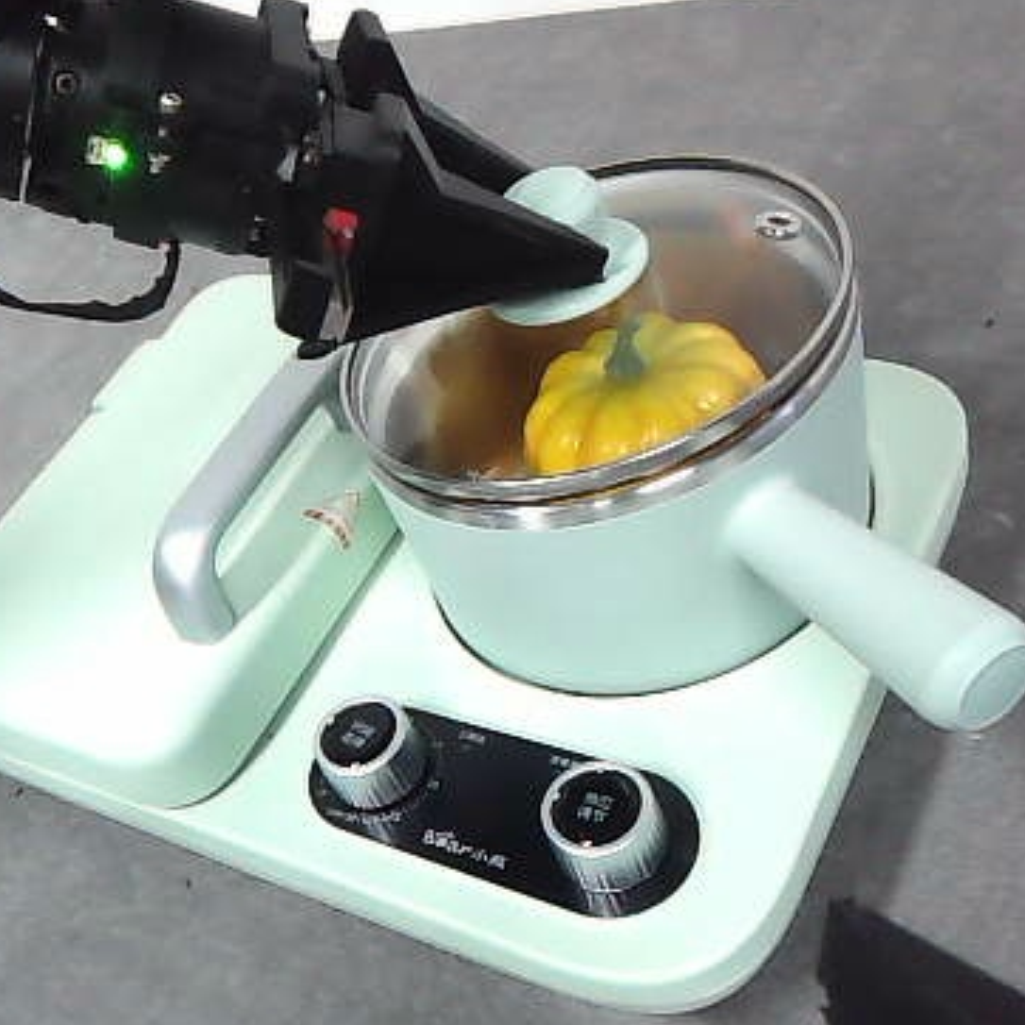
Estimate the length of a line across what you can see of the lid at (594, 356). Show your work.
True span ~ 15.3 cm
Opposite edges: (410, 489), (819, 195)
Apparent span = sqrt((819 - 410)**2 + (489 - 195)**2) = 504 px
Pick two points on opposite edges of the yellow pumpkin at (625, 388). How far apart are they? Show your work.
True span ~ 7.4 cm
Opposite edges: (525, 432), (738, 340)
Apparent span = sqrt((738 - 525)**2 + (432 - 340)**2) = 232 px
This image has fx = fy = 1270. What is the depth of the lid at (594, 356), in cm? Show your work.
Distance from the camera = focal length * true span / apparent span = 1270 * 15.3 / 504 = 38.6 cm
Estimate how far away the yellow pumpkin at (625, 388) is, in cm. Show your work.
Distance from the camera = focal length * true span / apparent span = 1270 * 7.4 / 232 = 40.5 cm
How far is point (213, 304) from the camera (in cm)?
58.4
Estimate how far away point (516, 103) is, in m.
0.779
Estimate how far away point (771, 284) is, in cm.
38.8
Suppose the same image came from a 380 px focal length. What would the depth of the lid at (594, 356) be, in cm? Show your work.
Distance from the camera = focal length * true span / apparent span = 380 * 15.3 / 504 = 11.5 cm
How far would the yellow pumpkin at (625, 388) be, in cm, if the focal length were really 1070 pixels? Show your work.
Distance from the camera = focal length * true span / apparent span = 1070 * 7.4 / 232 = 34.1 cm
